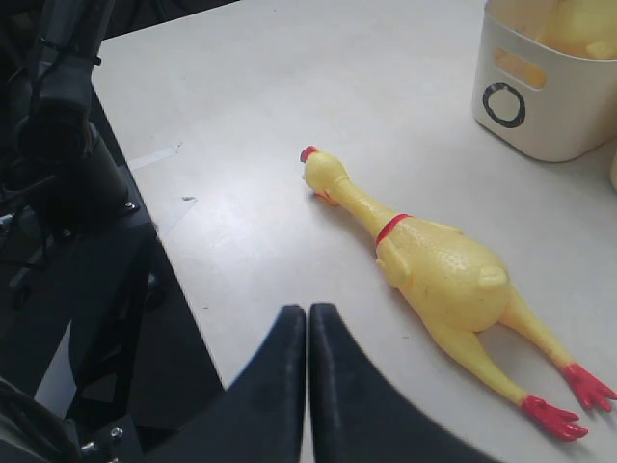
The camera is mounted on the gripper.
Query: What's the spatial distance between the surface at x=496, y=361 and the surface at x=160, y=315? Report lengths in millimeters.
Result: The distance is about 362 mm.
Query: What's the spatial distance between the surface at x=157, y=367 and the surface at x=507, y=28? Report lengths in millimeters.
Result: The distance is about 534 mm.
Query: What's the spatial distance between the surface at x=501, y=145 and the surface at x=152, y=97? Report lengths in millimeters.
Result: The distance is about 510 mm.
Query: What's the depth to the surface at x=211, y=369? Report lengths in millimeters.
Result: About 452 mm.
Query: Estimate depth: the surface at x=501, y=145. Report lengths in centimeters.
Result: 60.4 cm or so.
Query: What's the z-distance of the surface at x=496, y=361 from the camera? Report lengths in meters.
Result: I'd estimate 0.415 m.
